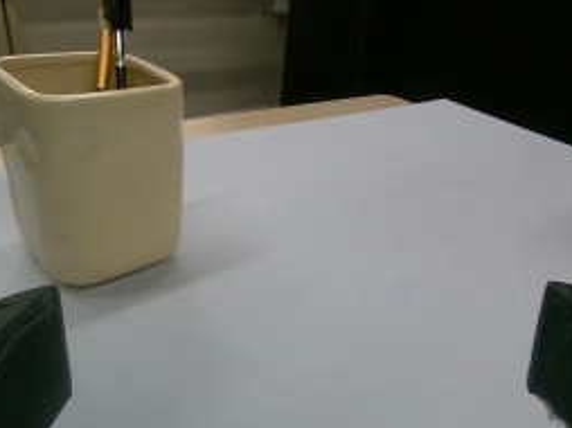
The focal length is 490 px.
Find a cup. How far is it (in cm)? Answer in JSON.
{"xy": [88, 167], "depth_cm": 23.7}
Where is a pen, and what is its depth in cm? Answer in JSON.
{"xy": [104, 59], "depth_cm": 28.6}
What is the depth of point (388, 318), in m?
0.286
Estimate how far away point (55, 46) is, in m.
1.378
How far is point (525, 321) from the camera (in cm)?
29.7
